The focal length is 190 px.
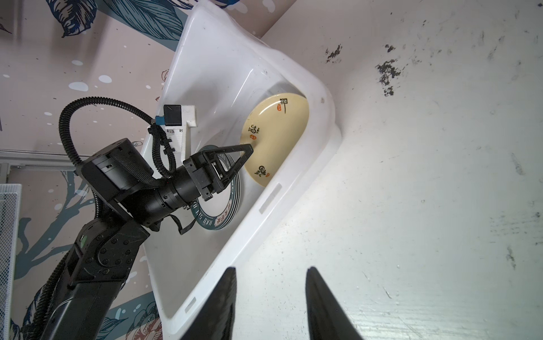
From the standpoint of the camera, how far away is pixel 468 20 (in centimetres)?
21.4

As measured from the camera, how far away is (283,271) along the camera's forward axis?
0.351m

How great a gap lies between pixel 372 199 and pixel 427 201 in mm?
60

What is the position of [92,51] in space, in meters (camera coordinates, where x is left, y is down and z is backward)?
(0.352, -0.212, -0.375)

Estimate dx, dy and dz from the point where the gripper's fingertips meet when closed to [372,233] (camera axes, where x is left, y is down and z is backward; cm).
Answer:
(-14.2, 3.6, -17.0)

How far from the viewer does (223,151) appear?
1.005 ft

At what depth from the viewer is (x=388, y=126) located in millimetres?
258

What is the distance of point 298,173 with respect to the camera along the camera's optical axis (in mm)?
173

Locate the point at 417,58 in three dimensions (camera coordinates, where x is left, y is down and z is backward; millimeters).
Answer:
(-186, -128, -242)

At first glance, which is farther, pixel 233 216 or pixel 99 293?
pixel 233 216

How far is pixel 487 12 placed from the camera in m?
0.206

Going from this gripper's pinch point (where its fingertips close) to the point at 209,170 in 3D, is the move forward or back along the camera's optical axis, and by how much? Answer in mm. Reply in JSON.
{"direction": "forward", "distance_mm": 200}

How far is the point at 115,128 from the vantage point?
58.5cm

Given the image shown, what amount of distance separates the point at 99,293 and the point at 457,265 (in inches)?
16.76

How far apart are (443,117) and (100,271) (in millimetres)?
451

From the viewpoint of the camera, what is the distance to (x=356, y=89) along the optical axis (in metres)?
0.286

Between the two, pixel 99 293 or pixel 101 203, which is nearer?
pixel 99 293

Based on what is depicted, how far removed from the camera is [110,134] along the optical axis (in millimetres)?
602

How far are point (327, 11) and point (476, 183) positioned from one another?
0.309m

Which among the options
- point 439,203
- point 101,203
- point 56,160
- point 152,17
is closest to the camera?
point 439,203

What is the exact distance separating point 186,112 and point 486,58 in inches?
14.84

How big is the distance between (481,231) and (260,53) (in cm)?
29.5

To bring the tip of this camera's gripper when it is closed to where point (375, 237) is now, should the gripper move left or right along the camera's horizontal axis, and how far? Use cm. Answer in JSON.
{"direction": "right", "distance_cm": 14.5}

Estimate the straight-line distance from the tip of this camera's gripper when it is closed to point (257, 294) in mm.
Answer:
349

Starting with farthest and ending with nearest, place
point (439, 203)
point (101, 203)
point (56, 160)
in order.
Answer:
1. point (56, 160)
2. point (101, 203)
3. point (439, 203)

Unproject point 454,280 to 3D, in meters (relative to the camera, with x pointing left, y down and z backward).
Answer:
(-0.205, 0.119, -0.212)
